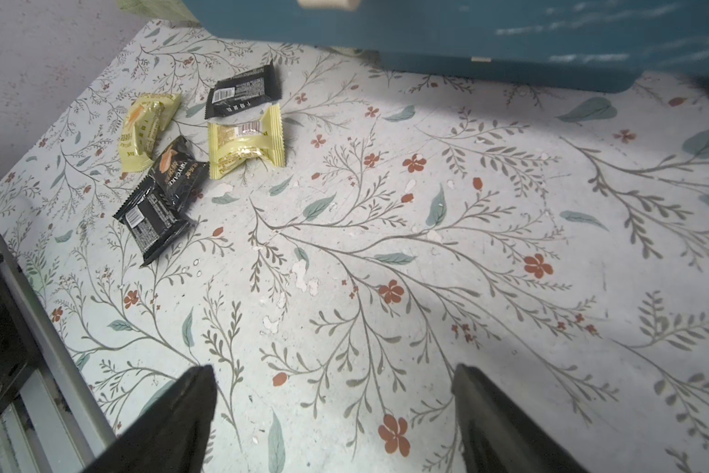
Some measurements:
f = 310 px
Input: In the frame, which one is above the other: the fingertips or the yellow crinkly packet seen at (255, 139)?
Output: The yellow crinkly packet seen at (255, 139)
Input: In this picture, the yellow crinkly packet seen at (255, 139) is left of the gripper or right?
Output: Left
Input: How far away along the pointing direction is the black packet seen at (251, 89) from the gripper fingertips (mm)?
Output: Around 295 millimetres
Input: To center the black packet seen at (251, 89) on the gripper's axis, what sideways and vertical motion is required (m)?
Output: Left: 0.092 metres, up: 0.047 metres
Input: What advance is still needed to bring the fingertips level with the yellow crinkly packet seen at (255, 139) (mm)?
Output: Around 214 millimetres
